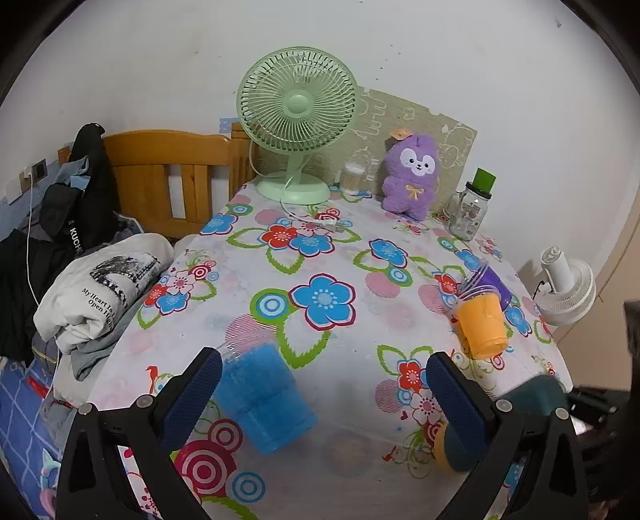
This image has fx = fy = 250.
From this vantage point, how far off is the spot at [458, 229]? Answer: about 53.7 cm
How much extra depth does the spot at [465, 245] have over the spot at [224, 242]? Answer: about 16.8 cm
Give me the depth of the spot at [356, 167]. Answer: about 56.7 cm
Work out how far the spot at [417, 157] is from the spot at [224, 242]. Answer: about 46.7 cm
